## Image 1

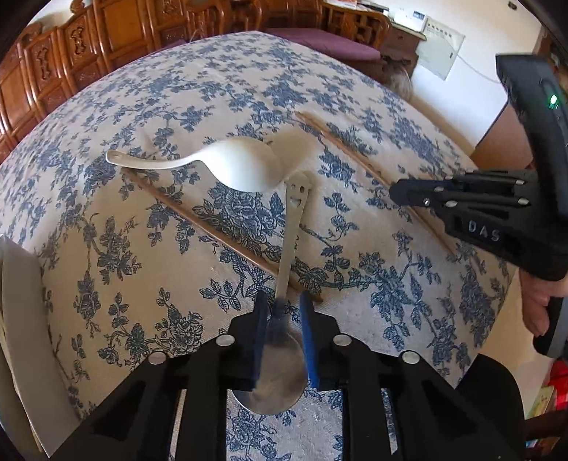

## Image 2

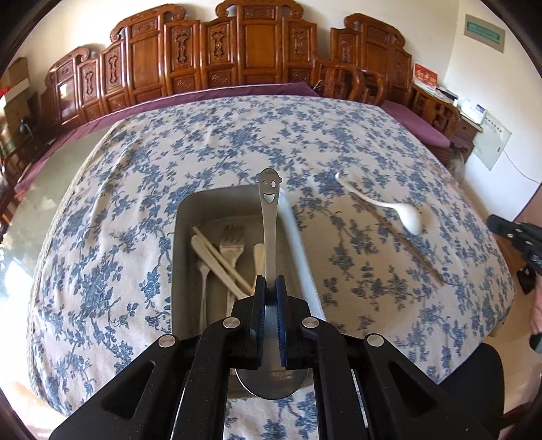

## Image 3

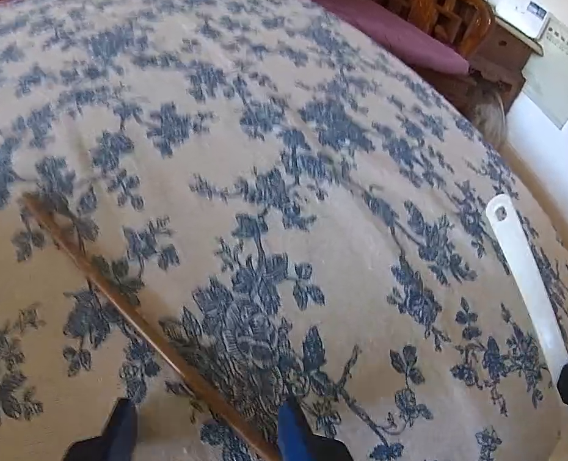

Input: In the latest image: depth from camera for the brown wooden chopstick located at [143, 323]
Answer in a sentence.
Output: That's 132 millimeters.
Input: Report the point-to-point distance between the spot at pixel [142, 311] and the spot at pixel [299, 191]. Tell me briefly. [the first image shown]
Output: ~141 millimeters
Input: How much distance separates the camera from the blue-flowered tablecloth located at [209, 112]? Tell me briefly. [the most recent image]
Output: Roughly 234 millimeters from the viewpoint.
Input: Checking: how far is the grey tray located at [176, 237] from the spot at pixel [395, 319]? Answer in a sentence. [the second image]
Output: It's about 260 millimeters.
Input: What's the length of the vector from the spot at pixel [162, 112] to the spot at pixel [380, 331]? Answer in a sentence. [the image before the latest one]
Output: That's roughly 735 millimeters.
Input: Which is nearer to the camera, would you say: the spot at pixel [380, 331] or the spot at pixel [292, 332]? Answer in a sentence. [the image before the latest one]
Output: The spot at pixel [292, 332] is closer to the camera.
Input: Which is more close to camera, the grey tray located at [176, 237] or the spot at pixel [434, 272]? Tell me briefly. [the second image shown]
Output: Going with the grey tray located at [176, 237].
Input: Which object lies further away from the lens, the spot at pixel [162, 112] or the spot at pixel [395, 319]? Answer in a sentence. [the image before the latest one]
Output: The spot at pixel [162, 112] sits farther back.
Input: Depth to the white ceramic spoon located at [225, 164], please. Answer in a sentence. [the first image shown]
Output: It's about 154 millimeters away.
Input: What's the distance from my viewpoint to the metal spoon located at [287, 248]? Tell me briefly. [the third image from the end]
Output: Somewhere near 146 millimeters.
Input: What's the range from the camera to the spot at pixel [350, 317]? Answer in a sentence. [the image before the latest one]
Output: The camera is 202 millimeters from the spot at pixel [350, 317].
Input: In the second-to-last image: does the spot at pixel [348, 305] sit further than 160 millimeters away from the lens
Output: Yes
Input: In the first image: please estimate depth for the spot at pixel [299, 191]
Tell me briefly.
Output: Roughly 169 millimeters.
